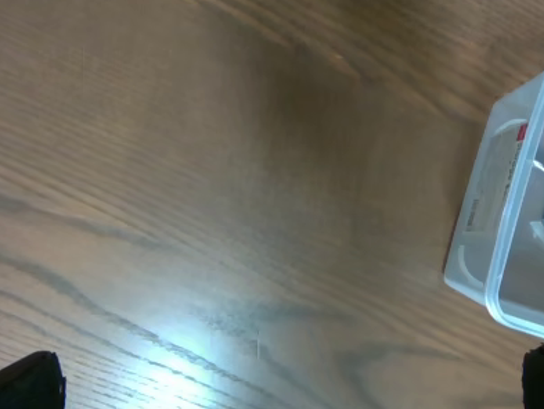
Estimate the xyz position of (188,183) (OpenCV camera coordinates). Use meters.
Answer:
(-0.063, -0.016, 0.355)

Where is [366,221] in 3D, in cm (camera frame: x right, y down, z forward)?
(7.7, 1.4, 36.0)

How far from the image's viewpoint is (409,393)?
35.7 cm

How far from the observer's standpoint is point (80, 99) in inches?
13.91

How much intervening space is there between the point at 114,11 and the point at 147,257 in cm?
19.0

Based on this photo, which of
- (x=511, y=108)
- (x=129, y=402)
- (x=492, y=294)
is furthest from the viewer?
(x=129, y=402)

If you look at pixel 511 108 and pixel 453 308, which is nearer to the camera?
pixel 511 108

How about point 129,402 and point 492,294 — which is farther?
point 129,402

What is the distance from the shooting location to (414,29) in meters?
0.368

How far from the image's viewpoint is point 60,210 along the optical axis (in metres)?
0.350

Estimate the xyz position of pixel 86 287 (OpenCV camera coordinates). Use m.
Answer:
(-0.139, 0.063, 0.349)

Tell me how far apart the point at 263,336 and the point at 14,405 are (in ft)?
0.929

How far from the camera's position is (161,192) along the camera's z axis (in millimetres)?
354

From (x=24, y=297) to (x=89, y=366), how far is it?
0.071m

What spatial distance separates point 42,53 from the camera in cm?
35.3

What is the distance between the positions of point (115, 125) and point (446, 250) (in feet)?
0.923

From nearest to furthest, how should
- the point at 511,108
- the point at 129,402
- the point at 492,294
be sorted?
the point at 492,294 < the point at 511,108 < the point at 129,402

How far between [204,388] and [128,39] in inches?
10.86

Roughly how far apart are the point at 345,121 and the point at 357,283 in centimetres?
13.1

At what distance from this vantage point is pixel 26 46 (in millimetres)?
353

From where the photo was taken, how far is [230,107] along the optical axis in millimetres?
358

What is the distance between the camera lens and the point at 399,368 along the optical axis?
35.7cm
